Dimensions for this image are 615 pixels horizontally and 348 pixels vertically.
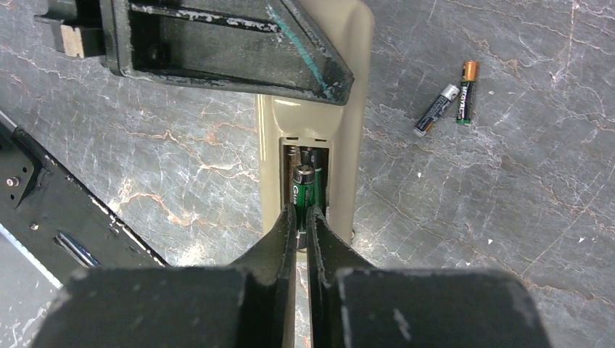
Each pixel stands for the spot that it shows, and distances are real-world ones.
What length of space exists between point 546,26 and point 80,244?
464mm

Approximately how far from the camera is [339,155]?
141 mm

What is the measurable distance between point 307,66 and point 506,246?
8.29 inches

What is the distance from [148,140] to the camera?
0.30m

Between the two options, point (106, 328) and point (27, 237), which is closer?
point (106, 328)

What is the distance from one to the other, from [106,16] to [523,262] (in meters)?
0.29

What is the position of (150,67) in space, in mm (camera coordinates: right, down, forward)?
(-56, -39, 113)

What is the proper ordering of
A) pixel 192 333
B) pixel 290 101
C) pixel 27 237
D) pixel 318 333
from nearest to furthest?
pixel 192 333
pixel 318 333
pixel 290 101
pixel 27 237

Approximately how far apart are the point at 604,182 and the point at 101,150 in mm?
426

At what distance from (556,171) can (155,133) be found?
33.1 centimetres

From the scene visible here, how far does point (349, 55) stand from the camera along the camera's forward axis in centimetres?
12.1

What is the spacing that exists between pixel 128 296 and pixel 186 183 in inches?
11.09

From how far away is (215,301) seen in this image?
0.03 m

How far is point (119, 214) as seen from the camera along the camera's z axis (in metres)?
0.32

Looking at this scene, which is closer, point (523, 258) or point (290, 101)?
point (290, 101)

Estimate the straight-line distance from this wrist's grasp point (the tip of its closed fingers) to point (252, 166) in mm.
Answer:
137

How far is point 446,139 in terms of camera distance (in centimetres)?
23.2

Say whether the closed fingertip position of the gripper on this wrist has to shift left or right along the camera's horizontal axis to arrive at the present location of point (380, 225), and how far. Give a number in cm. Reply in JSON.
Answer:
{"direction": "right", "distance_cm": 6.2}

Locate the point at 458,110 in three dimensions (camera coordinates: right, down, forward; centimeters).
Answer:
(10.8, -4.6, 22.0)

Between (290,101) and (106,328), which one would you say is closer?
(106,328)

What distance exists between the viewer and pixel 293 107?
13.3 centimetres

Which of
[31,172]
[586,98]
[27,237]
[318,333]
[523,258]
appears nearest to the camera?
[318,333]

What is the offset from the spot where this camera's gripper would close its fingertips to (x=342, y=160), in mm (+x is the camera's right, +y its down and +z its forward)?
(18, -23, -6)

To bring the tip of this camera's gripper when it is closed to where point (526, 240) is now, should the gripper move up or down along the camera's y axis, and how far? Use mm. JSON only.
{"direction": "down", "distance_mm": 31}

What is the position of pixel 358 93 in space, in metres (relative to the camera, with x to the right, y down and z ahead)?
(0.022, -0.034, 0.130)

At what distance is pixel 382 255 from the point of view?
257 millimetres

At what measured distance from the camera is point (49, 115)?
0.33m
